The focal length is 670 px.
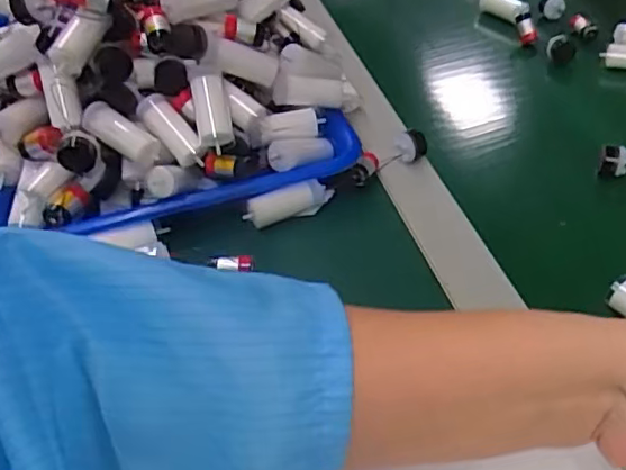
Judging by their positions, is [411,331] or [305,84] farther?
[305,84]

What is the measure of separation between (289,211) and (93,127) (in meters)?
0.130

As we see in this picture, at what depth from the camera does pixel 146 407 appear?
266mm

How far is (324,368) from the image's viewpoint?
25.8cm

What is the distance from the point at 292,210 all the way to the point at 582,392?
249 millimetres

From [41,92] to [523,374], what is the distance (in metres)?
0.356

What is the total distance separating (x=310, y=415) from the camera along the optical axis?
10.07 inches

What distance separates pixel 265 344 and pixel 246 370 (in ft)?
0.039

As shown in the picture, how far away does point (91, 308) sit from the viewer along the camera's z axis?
264mm

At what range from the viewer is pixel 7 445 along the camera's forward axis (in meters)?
0.218

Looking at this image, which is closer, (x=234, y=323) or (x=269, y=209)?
(x=234, y=323)

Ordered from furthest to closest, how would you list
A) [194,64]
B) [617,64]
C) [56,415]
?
[617,64] → [194,64] → [56,415]

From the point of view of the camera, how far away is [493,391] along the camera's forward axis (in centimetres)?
24.8

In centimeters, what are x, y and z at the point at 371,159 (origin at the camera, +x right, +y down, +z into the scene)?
(4.1, -5.3, 46.7)

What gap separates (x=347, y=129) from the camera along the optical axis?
473 mm

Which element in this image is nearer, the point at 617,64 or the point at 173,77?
the point at 173,77

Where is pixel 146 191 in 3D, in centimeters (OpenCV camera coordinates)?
(-10.5, -2.7, 43.5)

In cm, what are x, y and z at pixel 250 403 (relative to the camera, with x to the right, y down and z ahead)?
(-2.4, 6.4, 25.6)

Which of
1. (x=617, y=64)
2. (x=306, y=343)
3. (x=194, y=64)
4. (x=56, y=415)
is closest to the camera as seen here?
(x=56, y=415)

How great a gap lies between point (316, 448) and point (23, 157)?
282 millimetres

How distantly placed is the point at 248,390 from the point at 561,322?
4.83 inches

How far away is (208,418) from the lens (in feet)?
0.854

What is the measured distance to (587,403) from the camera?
240 mm
